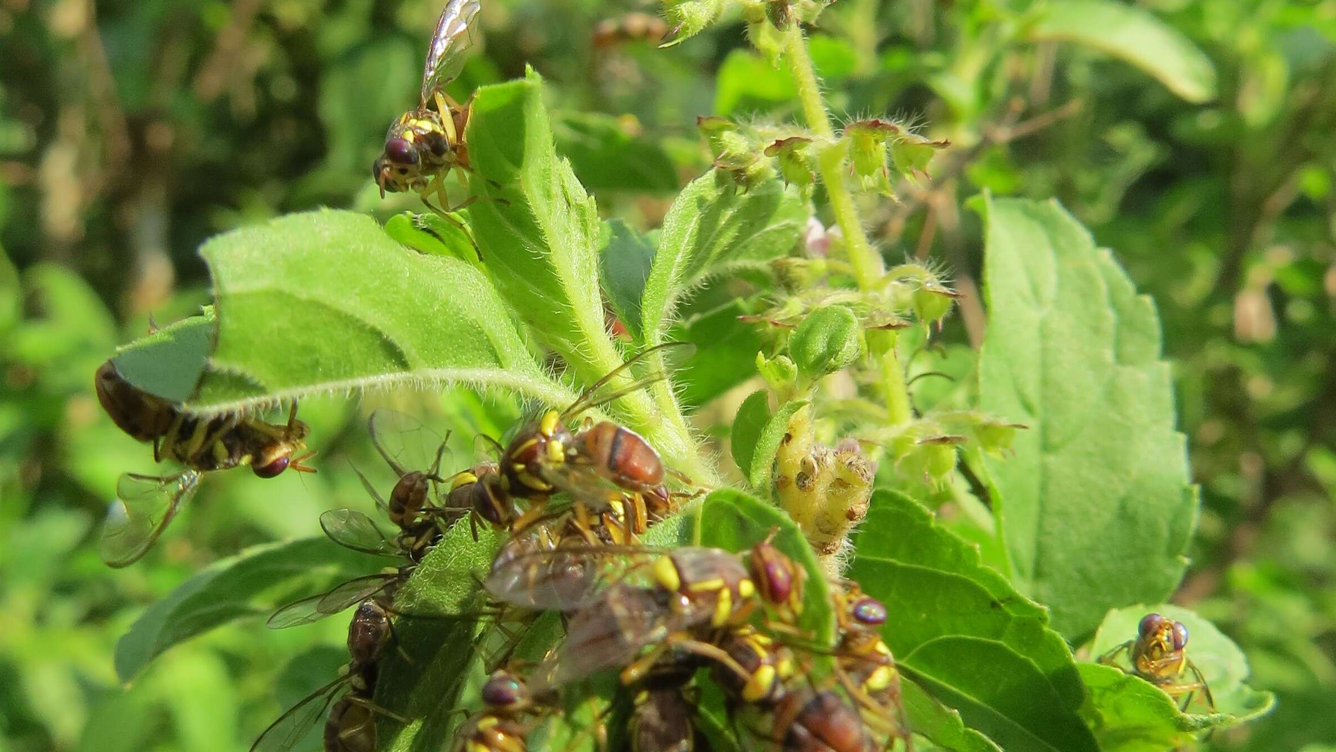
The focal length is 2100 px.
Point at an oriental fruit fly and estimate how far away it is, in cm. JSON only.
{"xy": [186, 455], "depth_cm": 8.0}
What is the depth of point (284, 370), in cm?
6.3
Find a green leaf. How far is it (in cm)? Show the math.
Location: (1082, 421)
Edge pixels: (1037, 206), (1117, 605)
Apparent size = sqrt((1117 - 1037)^2 + (605 - 206)^2) = 407 px
Actual size: about 1.6 cm
Depth = focal length * actual size / apparent size = 2100 * 1.6 / 407 = 8.3 cm
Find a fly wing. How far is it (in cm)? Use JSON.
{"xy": [560, 574], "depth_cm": 6.7}
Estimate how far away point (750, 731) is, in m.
0.065
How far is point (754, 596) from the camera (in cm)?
6.4
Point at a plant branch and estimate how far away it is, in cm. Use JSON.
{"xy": [795, 38], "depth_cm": 7.3}
